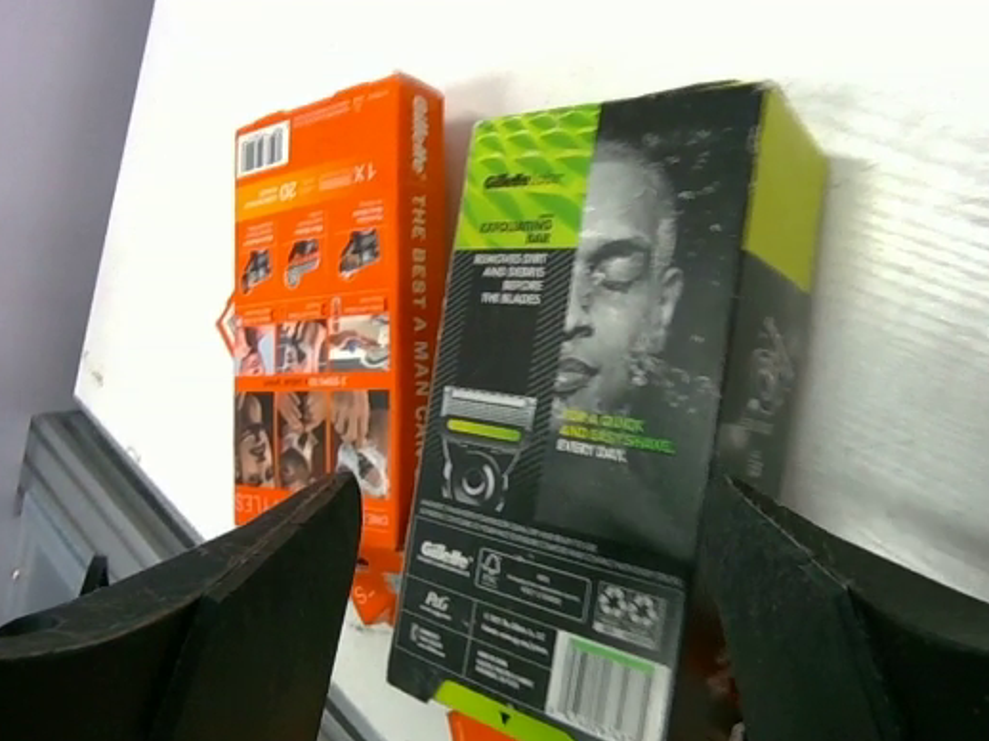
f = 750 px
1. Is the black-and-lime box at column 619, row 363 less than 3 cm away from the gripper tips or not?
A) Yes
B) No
B
